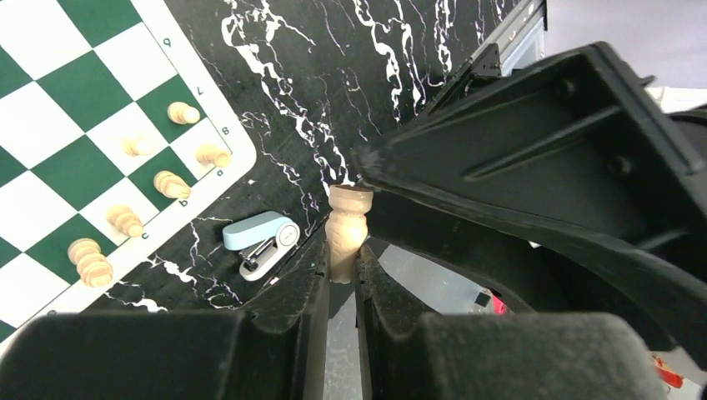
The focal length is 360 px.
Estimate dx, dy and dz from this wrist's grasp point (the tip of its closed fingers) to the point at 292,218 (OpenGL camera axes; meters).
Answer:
(-0.054, 0.002, -0.222)

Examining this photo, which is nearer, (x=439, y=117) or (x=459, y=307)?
(x=439, y=117)

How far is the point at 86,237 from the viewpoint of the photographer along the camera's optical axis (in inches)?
9.59

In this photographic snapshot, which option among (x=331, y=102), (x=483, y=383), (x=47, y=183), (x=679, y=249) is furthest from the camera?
(x=331, y=102)

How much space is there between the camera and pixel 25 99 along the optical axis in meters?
0.20

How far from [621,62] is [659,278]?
0.07m

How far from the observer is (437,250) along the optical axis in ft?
0.54

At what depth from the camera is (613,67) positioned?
108 mm

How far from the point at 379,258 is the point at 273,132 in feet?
0.81

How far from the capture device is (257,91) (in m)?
0.31

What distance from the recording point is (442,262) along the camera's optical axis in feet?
0.54

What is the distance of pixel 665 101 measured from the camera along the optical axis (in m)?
0.61

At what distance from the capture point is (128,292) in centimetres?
27.4

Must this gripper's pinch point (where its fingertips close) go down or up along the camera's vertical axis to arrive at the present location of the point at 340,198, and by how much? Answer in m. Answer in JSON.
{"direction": "up", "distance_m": 0.020}

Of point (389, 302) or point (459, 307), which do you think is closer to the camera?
point (389, 302)

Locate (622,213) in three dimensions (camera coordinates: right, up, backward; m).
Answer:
(0.085, -0.003, -0.109)

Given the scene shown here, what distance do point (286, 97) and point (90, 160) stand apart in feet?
0.53

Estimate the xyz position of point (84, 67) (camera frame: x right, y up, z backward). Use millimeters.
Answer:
(-162, 84, -219)

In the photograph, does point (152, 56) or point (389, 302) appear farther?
point (152, 56)

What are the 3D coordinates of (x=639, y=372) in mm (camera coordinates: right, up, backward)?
(26, -15, -31)

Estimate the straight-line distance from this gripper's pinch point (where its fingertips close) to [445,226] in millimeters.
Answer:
52

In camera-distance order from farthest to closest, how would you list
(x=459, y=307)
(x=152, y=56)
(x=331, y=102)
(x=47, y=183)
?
1. (x=459, y=307)
2. (x=331, y=102)
3. (x=152, y=56)
4. (x=47, y=183)

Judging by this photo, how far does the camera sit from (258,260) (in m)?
0.33

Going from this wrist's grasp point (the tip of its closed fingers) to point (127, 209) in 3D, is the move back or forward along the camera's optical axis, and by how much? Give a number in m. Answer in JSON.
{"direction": "forward", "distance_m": 0.106}

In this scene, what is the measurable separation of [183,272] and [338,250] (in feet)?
0.72

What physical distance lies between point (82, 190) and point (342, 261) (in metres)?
0.20

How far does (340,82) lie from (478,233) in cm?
25.4
